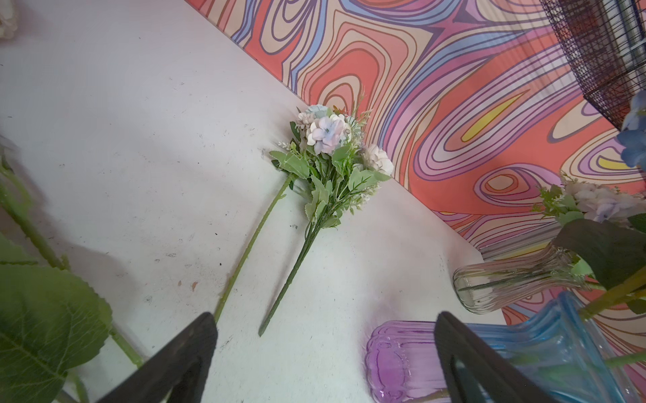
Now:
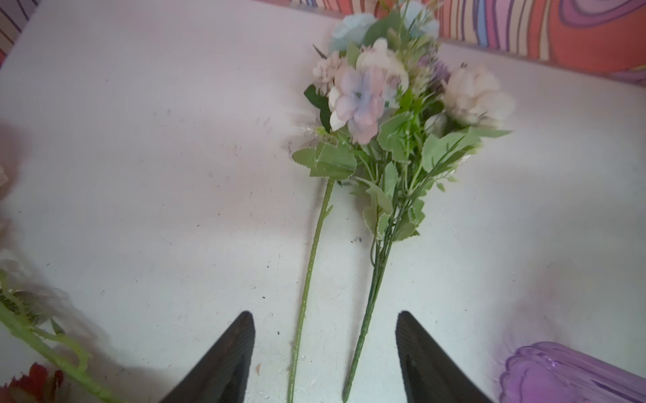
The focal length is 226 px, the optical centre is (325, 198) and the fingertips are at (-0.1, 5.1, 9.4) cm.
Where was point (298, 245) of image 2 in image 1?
[253, 211]
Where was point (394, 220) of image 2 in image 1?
[327, 211]
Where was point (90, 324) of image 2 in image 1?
[31, 184]
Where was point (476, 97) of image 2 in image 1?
[378, 158]
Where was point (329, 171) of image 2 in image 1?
[292, 170]
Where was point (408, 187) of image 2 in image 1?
[337, 197]
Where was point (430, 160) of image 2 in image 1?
[352, 183]
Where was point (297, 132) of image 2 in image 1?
[270, 146]
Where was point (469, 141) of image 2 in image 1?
[372, 182]
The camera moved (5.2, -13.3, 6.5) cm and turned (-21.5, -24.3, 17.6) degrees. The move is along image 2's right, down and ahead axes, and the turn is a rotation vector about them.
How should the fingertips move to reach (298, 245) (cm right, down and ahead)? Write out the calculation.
In image 1: (253, 211)
Lens distortion: small
With the camera's turn undone = (253, 211) rotated by (21.5, 24.3, -17.6) degrees = (344, 132)
Parallax in y = 132 - 245 = -113 px
Pixels from centre = 132 - 198 = -66 px
Depth = (focal length × move down - pixels from centre × move ahead) / parallax = (226 × (-13.3) - (-66) × 6.5) / (-113) = (-3005.8 - (-429)) / (-113) = -2576.8 / (-113) = 22.8 cm
Right of the camera ≈ -2.7 cm
Down from the camera ≈ 4.5 cm
From the fingertips = (right, down, depth) - fingertips = (-2.7, 4.5, 22.8) - (-0.1, 5.1, 9.4) = (-2.6, -0.6, 13.4) cm
Is that point where the fingertips would close? no
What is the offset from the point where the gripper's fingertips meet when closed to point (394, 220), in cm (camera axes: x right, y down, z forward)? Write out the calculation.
In image 1: (327, 211)
Lens distortion: small
With the camera's turn undone = (327, 211) rotated by (21.5, 24.3, -17.6) degrees = (422, 102)
Parallax in y = 102 - 220 = -118 px
Pixels from centre = 102 - 198 = -96 px
Depth = (focal length × move down - pixels from centre × move ahead) / parallax = (226 × (-13.3) - (-96) × 6.5) / (-118) = (-3005.8 - (-624)) / (-118) = -2381.8 / (-118) = 20.2 cm
Right of the camera = (x - centre x) × depth / focal length = (394 - 325) × 20.2 / 226 = 6.2 cm
Down from the camera = (y - centre y) × depth / focal length = (220 - 198) × 20.2 / 226 = 2.0 cm
From the fingertips = (right, down, depth) - fingertips = (6.2, 2.0, 20.2) - (-0.1, 5.1, 9.4) = (6.3, -3.1, 10.8) cm
Is that point where the fingertips would close? no
